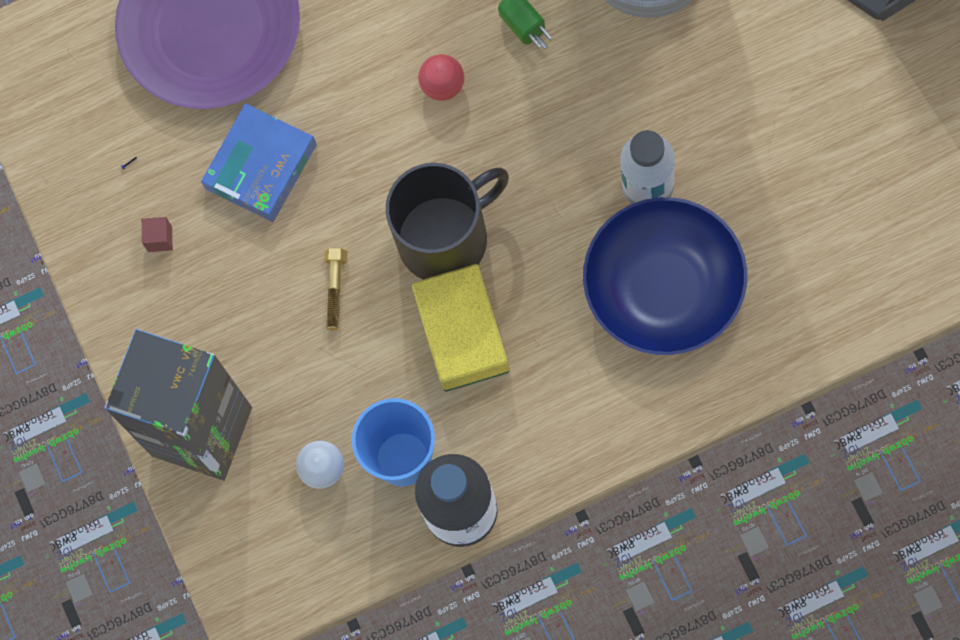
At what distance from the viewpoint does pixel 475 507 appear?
2106mm

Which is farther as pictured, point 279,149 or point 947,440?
point 947,440

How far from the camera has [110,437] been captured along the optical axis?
10.336 feet

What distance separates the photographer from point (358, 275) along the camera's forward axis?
2.274 meters

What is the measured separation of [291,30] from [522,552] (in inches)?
38.09

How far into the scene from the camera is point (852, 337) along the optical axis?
87.59 inches

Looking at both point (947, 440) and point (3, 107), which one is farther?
point (947, 440)

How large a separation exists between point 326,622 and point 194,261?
0.360 meters

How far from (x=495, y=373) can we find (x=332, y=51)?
355mm

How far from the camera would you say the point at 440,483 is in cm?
208.1

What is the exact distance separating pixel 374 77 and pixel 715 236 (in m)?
0.358

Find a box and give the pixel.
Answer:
(179, 404)

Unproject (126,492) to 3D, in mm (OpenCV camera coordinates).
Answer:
(-448, 219, 3130)

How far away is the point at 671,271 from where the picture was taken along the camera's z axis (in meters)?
2.249

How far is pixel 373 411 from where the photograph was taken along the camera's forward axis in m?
2.160

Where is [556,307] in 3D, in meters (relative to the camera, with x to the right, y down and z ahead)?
(0.070, -0.011, 2.252)

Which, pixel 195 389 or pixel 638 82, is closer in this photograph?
pixel 195 389

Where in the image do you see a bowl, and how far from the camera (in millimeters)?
[665, 276], 2248 millimeters

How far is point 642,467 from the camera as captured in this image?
7.244 ft
